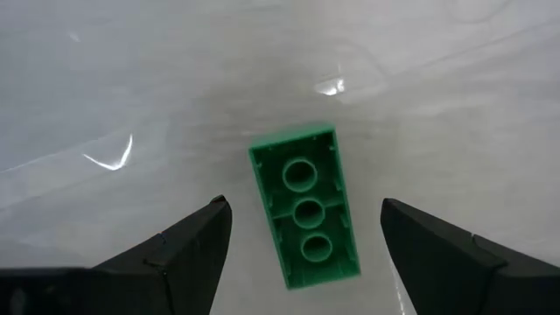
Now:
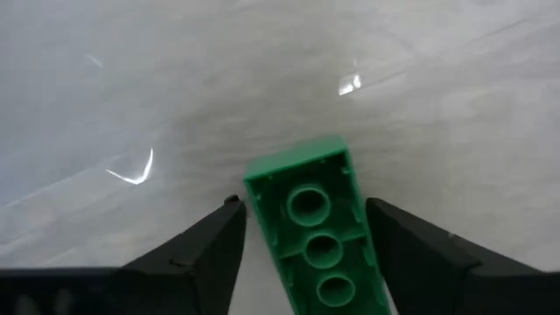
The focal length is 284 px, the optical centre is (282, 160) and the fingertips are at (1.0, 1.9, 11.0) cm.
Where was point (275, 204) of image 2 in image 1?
[272, 172]
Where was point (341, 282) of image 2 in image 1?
[321, 240]
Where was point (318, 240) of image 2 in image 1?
[305, 204]
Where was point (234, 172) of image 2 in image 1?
[235, 150]
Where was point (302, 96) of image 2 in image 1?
[292, 90]
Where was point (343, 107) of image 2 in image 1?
[327, 104]
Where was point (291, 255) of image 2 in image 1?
[283, 217]
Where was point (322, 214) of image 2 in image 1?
[310, 182]
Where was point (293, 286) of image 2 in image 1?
[282, 242]
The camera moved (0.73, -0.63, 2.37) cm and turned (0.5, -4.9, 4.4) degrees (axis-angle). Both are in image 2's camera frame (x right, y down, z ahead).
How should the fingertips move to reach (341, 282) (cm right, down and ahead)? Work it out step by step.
In image 1: (321, 240)
Lens distortion: small
With the camera's turn undone = (321, 240) rotated by (-0.5, 4.9, -4.4) degrees = (352, 240)
Parallax in y = 240 - 282 = -42 px
Pixels from centre = 240 - 160 = 80 px
Depth = (focal length * move down - pixels from centre * move ahead) / parallax = (284 * (-0.63) - 80 * 2.37) / (-42) = (-178.92 - 189.6) / (-42) = -368.52 / (-42) = 8.8 cm
Right of the camera = (x - centre x) * depth / focal length = (341 - 282) * 8.8 / 284 = 1.8 cm
Down from the camera = (y - centre y) * depth / focal length = (282 - 160) * 8.8 / 284 = 3.8 cm
From the fingertips = (right, down, depth) - fingertips = (1.8, 3.8, 8.8) - (1.0, 1.9, 11.0) = (0.8, 1.9, -2.2) cm
Between the fingers? maybe
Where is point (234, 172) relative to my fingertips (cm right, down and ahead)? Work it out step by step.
In image 1: (235, 150)
Lens distortion: small
With the camera's turn undone = (235, 150) rotated by (-0.5, 4.9, -4.4) degrees = (259, 155)
Parallax in x = 259 - 234 = 25 px
Pixels from centre = 259 - 282 = -23 px
Depth = (focal length * move right - pixels from centre * move ahead) / parallax = (284 * 0.73 - (-23) * 2.37) / 25 = (207.32 - (-54.51)) / 25 = 261.83 / 25 = 10.5 cm
Right of the camera = (x - centre x) * depth / focal length = (234 - 282) * 10.5 / 284 = -1.8 cm
Down from the camera = (y - centre y) * depth / focal length = (172 - 160) * 10.5 / 284 = 0.4 cm
From the fingertips = (right, down, depth) - fingertips = (-1.8, 0.4, 10.5) - (1.0, 1.9, 11.0) = (-2.8, -1.5, -0.5) cm
Between the fingers? maybe
